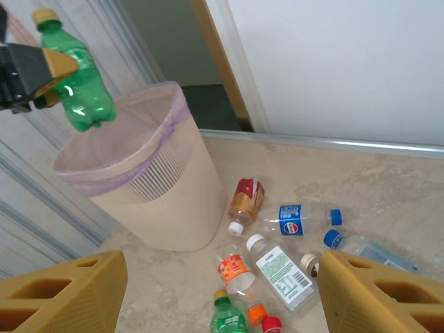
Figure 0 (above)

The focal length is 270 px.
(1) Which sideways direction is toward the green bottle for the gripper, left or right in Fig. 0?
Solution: left
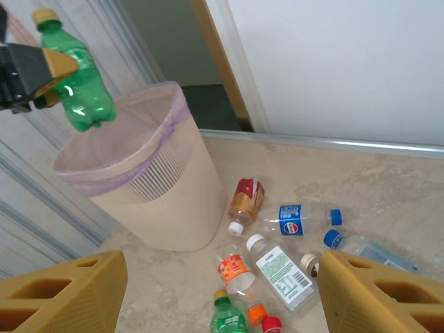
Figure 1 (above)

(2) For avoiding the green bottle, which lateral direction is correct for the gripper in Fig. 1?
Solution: right
